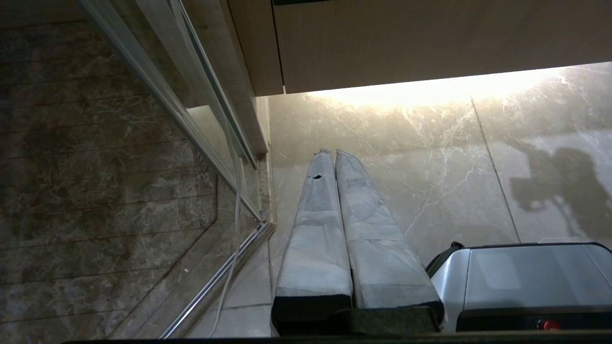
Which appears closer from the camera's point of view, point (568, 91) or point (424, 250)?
point (424, 250)

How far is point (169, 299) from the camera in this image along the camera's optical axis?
0.664 meters

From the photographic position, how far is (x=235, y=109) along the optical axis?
56.1 centimetres

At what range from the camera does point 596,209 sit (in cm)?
73.9

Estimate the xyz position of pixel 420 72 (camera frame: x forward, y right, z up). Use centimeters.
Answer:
(60.7, 22.7, 21.0)

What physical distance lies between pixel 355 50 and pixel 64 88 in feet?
2.749

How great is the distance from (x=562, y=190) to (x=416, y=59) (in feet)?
1.742

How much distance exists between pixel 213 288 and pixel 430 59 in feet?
2.078

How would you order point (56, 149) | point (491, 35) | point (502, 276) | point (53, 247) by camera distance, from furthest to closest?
point (56, 149) → point (53, 247) → point (491, 35) → point (502, 276)

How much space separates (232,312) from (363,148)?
505mm

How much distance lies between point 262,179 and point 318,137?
0.198 metres

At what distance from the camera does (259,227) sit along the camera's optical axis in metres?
0.692

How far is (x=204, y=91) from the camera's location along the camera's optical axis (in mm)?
387

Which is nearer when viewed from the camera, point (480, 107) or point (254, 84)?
point (254, 84)

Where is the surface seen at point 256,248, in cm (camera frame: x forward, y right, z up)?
(71.3, -11.1, -15.9)

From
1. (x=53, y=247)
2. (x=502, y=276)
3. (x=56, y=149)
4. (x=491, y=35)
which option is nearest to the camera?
(x=502, y=276)

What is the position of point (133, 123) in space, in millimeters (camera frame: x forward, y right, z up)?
(827, -458, 150)

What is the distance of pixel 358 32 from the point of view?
0.491m

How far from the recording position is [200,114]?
0.348m

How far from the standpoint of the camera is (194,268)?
68.4 centimetres

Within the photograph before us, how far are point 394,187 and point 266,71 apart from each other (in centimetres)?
42.4

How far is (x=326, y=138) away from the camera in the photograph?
0.826 meters

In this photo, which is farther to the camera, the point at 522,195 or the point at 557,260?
the point at 522,195
